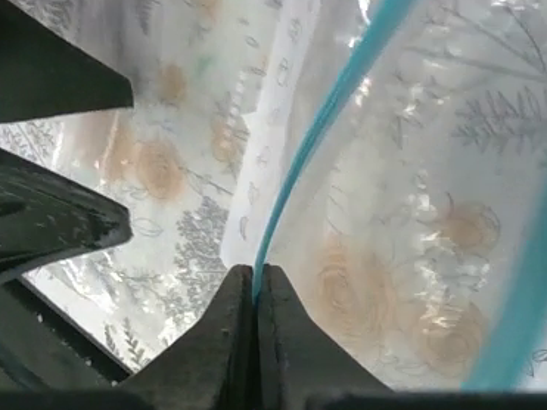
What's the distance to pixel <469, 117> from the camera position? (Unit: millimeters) 195
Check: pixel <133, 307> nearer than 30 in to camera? Yes.
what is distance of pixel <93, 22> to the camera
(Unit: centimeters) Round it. 30
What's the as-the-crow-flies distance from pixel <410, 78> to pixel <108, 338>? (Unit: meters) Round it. 0.22
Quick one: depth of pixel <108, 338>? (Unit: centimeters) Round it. 34
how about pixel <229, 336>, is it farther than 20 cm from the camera No.
